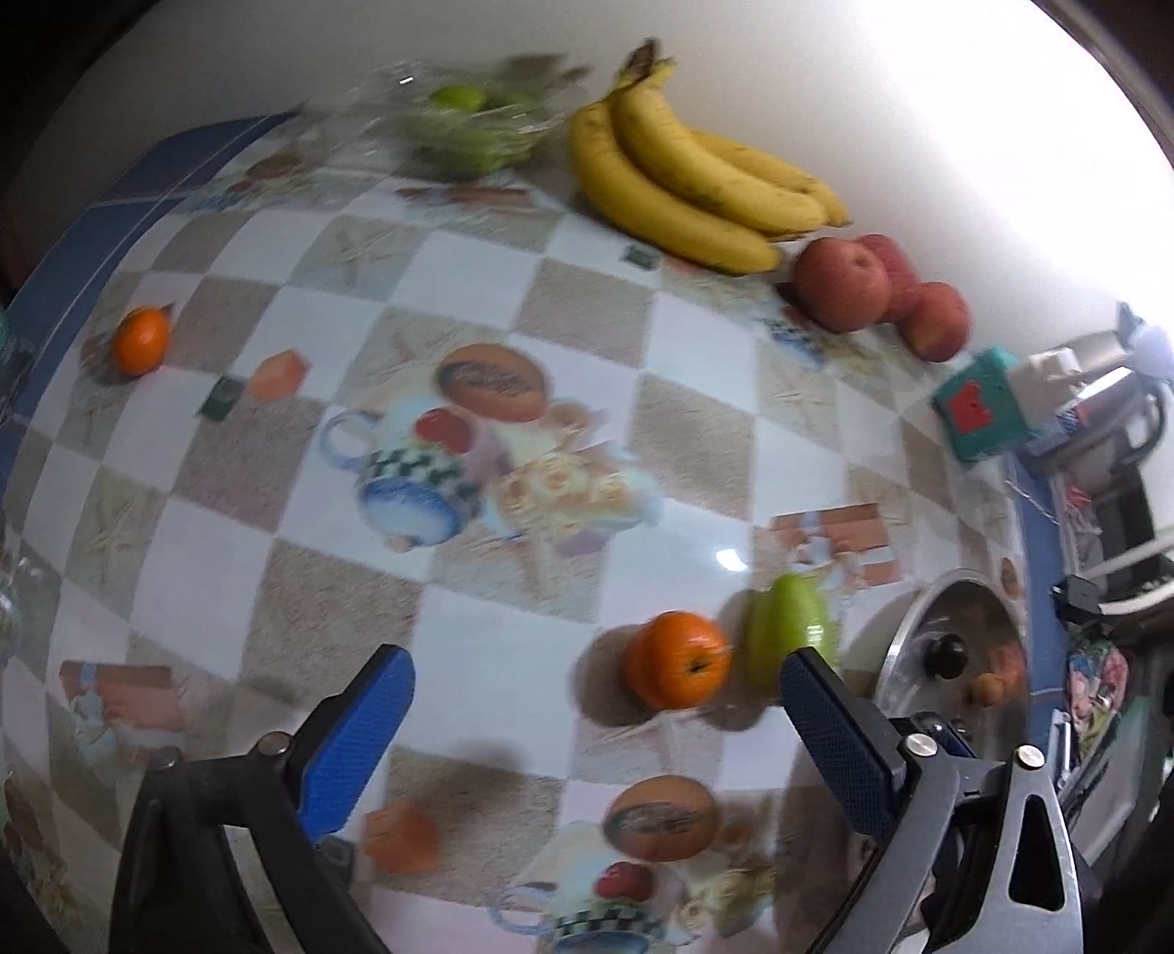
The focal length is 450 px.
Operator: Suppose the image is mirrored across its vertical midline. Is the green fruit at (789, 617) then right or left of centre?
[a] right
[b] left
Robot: b
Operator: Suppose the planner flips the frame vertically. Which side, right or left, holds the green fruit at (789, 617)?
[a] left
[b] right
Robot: b
